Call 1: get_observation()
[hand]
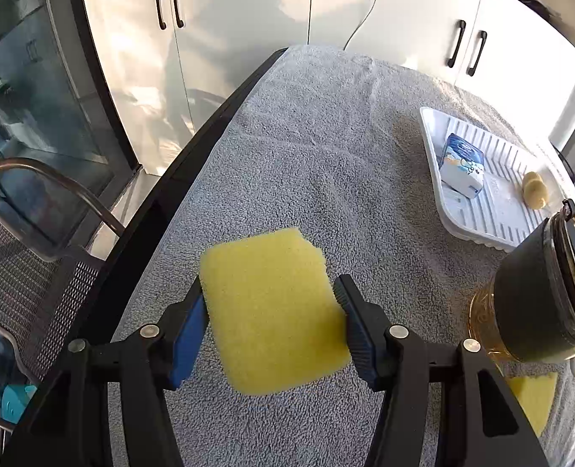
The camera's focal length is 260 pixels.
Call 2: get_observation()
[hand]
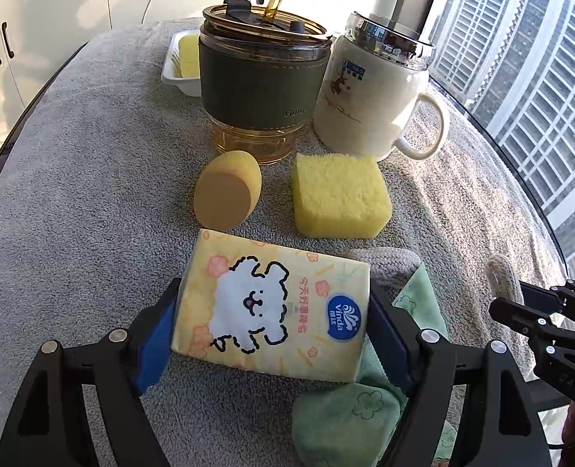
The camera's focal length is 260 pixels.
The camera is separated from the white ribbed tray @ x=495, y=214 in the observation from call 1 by 22.4 cm.
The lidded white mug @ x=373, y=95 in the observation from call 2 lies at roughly 16.6 cm from the camera.
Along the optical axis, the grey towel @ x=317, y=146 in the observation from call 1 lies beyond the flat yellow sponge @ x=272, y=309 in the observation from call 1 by 16.0 cm.
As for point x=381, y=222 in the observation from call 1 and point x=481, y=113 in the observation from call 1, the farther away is point x=481, y=113 in the observation from call 1.
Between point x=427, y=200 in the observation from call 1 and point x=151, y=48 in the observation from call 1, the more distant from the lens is point x=151, y=48 in the observation from call 1.
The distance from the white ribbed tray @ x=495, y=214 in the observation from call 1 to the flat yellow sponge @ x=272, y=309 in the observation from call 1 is 27.5 cm.
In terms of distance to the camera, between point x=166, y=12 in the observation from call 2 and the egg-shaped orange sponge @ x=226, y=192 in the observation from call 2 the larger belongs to point x=166, y=12 in the observation from call 2.
